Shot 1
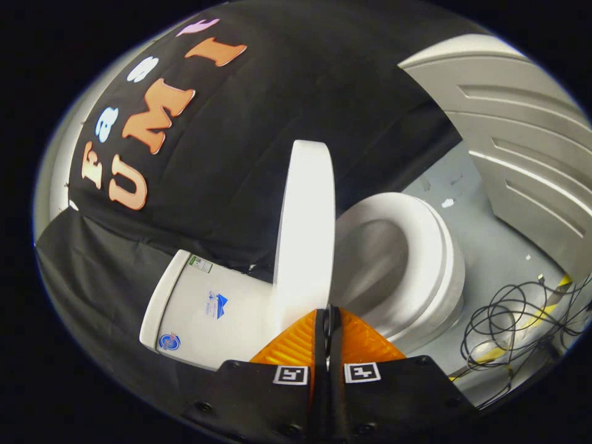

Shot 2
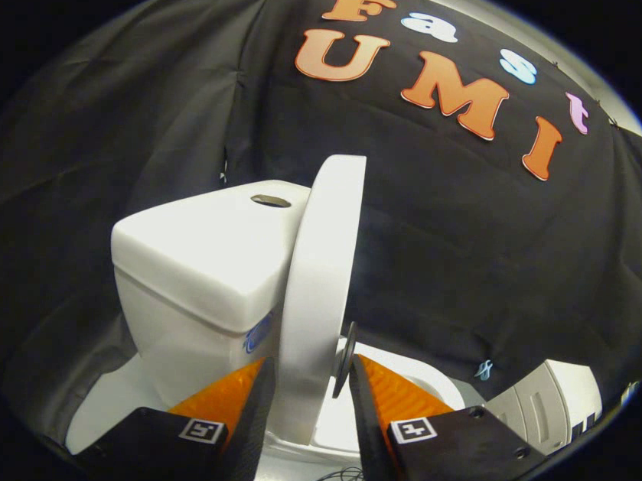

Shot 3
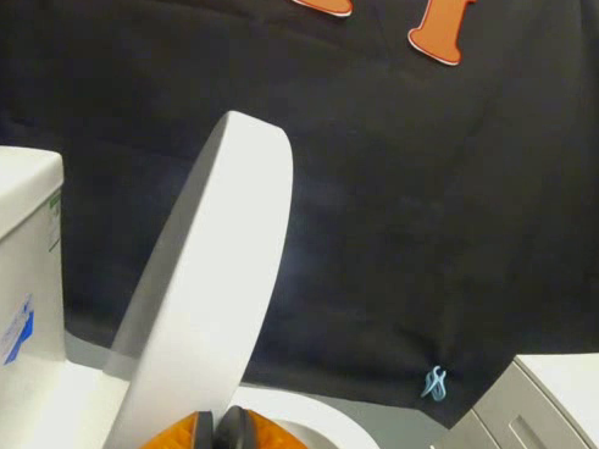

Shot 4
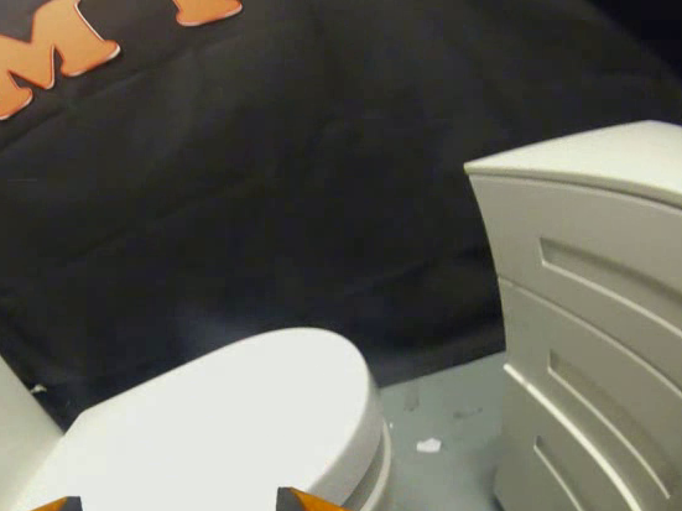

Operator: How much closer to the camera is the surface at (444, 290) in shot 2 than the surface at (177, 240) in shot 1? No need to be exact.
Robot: 16 cm.
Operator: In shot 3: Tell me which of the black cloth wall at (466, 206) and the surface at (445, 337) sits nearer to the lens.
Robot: The black cloth wall at (466, 206).
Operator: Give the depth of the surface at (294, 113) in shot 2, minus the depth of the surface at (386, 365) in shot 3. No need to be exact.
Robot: -45 cm.
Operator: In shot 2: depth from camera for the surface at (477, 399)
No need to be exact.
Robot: ~103 cm.
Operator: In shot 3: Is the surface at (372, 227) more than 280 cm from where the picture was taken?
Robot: No.
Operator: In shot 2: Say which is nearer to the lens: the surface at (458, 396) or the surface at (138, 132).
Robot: The surface at (458, 396).
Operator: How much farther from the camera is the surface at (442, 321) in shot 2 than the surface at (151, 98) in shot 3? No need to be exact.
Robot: 22 cm.
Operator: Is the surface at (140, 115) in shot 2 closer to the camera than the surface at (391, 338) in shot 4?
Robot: Yes.
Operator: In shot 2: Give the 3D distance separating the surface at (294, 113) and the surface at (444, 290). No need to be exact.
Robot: ~118 cm.
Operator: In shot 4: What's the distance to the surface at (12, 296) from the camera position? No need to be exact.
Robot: ~100 cm.
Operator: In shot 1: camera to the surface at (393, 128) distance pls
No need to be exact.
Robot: ~91 cm.
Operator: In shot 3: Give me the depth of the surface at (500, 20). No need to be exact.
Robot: ~92 cm.
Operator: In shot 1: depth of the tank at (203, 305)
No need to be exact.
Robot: ~46 cm.
